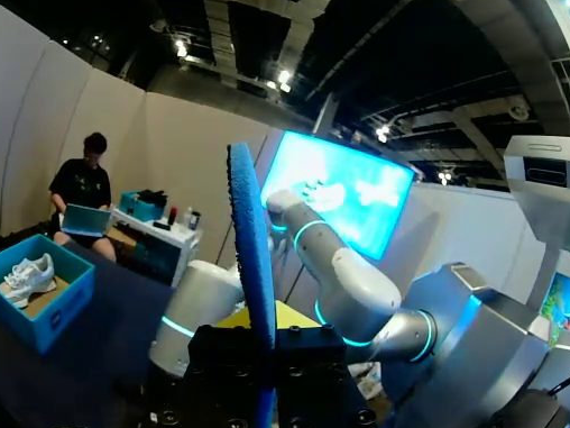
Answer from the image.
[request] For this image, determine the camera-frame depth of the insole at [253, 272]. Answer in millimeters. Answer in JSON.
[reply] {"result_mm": 70}
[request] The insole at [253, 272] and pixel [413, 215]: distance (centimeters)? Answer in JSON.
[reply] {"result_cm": 288.2}
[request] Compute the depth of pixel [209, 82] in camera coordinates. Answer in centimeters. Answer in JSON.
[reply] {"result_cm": 563.3}
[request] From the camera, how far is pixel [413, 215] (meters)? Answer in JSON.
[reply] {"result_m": 2.513}
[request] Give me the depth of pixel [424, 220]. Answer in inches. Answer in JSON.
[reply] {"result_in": 99.4}
